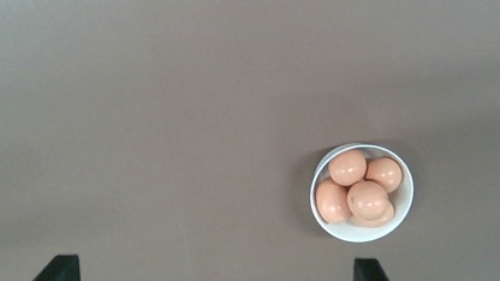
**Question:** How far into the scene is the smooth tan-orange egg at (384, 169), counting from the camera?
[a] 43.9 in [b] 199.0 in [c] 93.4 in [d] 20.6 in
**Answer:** [d] 20.6 in

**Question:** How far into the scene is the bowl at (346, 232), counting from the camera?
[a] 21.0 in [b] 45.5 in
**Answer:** [a] 21.0 in

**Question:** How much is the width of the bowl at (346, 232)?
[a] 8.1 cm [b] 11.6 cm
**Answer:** [b] 11.6 cm

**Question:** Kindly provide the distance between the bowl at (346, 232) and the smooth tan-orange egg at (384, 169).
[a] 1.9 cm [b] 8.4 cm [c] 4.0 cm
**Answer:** [b] 8.4 cm

